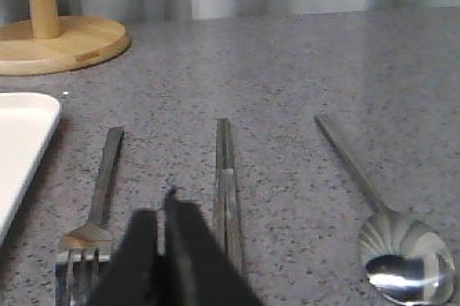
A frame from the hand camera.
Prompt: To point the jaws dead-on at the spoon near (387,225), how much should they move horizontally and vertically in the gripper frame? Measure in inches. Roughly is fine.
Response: right 4 inches and down 4 inches

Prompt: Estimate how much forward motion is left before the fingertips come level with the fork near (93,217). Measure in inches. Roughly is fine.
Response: 7 inches

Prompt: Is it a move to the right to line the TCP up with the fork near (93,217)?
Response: no

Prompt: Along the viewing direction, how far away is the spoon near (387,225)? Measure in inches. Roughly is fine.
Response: 12 inches

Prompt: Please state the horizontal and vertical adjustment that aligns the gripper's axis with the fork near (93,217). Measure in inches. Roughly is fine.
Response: left 1 inch and down 4 inches

